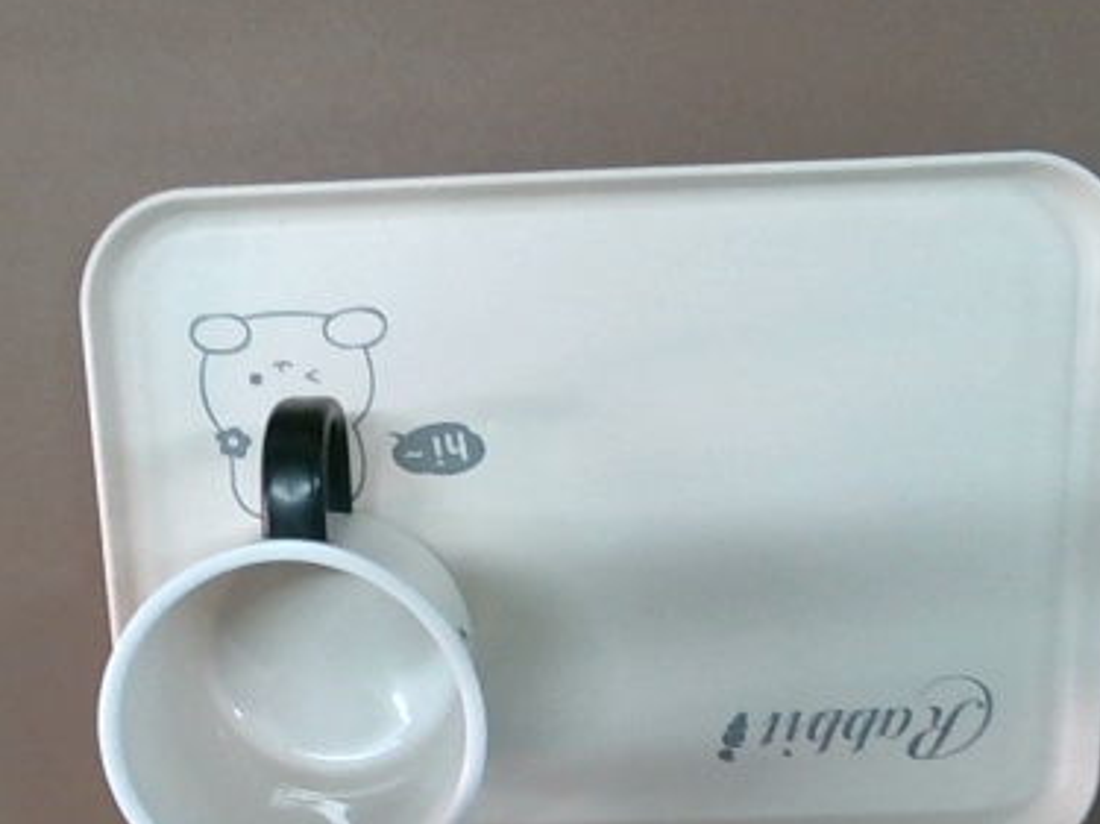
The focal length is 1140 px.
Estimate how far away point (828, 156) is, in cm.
32.8
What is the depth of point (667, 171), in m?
0.326
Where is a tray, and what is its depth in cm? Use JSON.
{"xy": [755, 444], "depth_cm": 34.4}
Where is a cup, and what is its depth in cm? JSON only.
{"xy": [291, 702], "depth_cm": 36.2}
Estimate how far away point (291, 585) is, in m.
0.355
